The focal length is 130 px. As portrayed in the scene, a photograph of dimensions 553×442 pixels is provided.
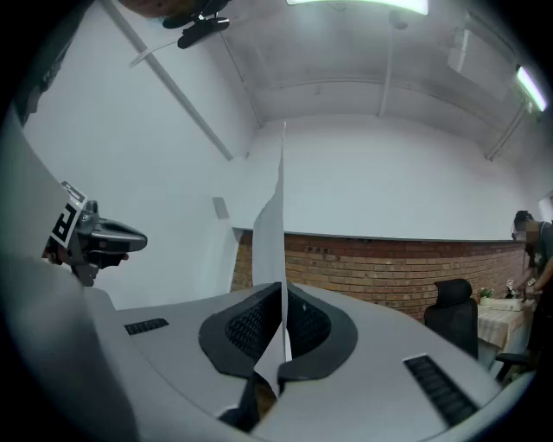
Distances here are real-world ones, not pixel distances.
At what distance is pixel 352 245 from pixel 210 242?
1.29 m

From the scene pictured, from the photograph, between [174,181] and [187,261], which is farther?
[187,261]

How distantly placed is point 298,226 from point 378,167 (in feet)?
3.15

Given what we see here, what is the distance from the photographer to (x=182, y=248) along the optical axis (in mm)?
891

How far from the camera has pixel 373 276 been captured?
2.835 feet

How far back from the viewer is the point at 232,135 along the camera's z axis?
4.110 ft

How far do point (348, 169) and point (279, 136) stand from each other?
39.22 inches

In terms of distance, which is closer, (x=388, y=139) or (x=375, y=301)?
(x=375, y=301)

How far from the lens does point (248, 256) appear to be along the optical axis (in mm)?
1244

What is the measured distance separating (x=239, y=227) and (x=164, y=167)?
2.622 feet

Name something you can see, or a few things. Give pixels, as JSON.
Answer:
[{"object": "sheet", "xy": [279, 224]}]

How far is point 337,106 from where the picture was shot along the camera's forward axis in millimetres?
1336

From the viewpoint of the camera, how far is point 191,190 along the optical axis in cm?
95.3

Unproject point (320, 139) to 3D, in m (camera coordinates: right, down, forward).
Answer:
(0.459, -0.927, 1.325)

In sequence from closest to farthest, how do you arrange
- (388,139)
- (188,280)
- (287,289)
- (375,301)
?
(287,289), (375,301), (188,280), (388,139)

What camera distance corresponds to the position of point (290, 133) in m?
1.50

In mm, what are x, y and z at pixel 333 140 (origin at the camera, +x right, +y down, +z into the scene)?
(593, -895, 1271)

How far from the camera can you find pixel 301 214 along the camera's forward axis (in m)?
1.08
